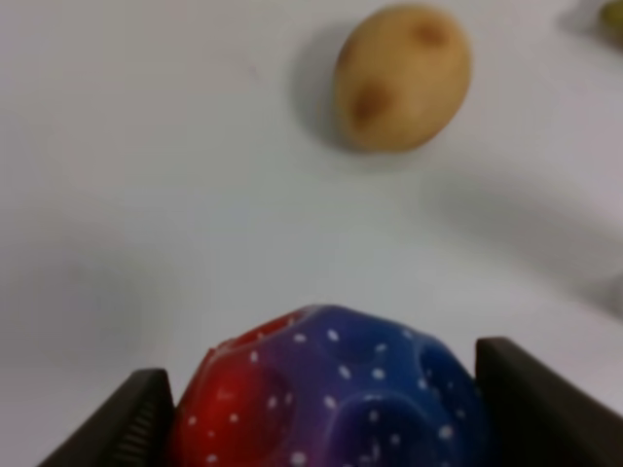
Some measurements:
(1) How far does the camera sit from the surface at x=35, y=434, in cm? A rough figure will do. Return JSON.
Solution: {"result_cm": 25}
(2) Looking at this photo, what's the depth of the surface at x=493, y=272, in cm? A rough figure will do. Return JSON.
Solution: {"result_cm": 28}
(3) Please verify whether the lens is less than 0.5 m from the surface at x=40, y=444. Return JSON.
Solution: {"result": true}
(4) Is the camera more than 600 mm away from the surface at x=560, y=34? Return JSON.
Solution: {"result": false}
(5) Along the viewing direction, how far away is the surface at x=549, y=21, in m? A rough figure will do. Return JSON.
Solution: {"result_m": 0.32}
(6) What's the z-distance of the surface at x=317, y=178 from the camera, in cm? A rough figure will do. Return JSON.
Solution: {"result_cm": 30}
